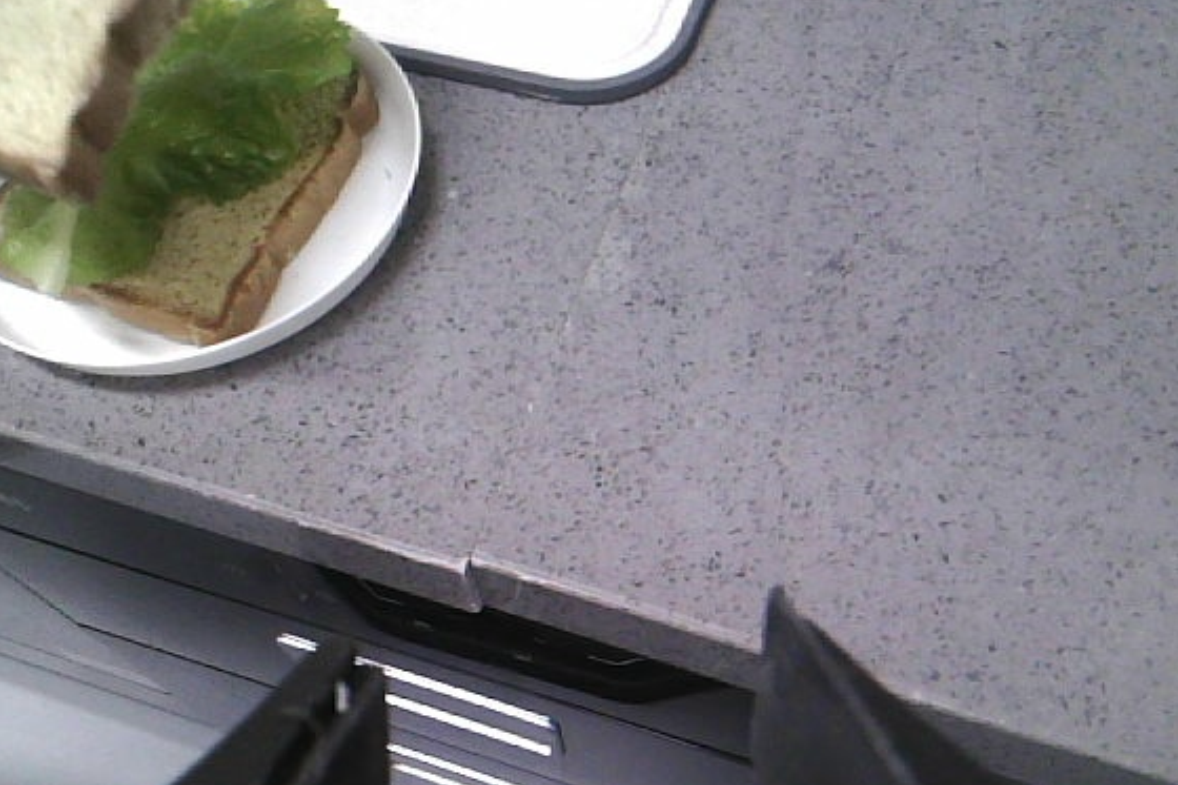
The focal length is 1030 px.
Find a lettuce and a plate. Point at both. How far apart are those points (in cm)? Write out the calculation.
Lettuce: pixel (211, 131), depth ≈ 36.7 cm
Plate: pixel (76, 335), depth ≈ 36.6 cm
Offset in the image plane ≈ 8.6 cm
Depth offset = 36.7 - 36.6 = 0.1 cm
Total distance = √(offset in the image plane² + depth offset²) = √(8.6² + 0.1²) = 8.6 cm
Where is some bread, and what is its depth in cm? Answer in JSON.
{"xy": [7, 62], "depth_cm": 32.4}
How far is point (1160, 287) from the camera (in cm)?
35.4
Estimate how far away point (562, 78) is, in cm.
41.3
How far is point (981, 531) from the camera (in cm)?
31.3
